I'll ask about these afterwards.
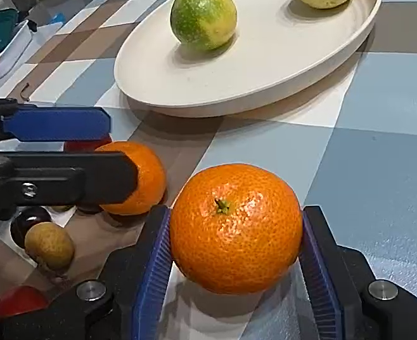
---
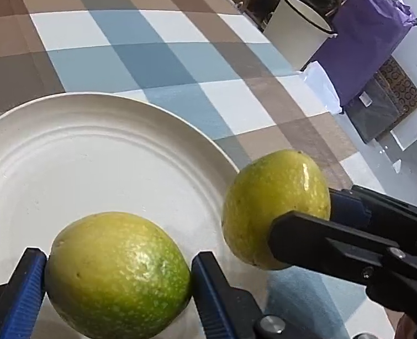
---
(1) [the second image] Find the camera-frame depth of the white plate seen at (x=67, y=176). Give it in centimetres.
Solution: 20.0
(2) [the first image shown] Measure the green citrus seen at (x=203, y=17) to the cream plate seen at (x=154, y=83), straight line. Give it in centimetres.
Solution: 6.1
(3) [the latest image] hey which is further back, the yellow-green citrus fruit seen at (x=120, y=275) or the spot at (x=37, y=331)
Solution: spot at (x=37, y=331)
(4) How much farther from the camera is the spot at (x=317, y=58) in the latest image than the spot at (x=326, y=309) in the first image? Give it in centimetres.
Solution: 129.9
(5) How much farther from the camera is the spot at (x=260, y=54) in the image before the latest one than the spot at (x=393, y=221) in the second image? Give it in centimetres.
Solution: 8.2
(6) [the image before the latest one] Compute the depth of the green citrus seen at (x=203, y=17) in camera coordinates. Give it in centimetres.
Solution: 24.5
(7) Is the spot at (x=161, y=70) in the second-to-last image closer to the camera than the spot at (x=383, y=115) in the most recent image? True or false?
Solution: True
